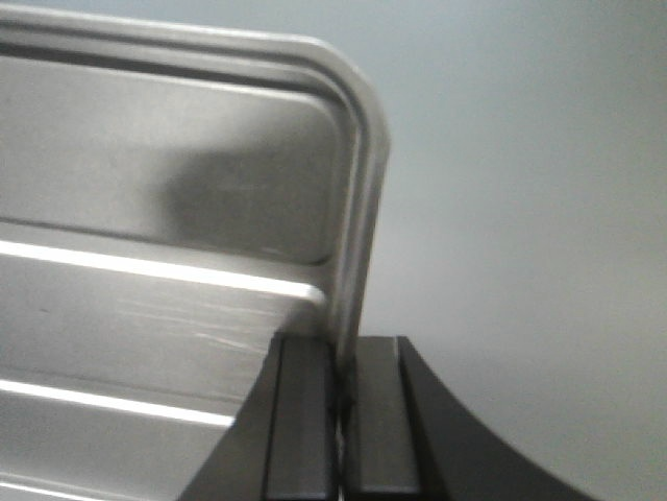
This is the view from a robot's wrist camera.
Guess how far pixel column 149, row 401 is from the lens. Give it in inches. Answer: 5.3 in
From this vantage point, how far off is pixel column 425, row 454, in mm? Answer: 75 mm
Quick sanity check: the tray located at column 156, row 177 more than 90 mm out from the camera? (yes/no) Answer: yes
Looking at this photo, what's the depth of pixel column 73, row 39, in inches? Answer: 4.1 in
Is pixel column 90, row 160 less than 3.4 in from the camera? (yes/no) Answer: no
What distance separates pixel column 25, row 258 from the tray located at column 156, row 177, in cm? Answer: 4.1 cm
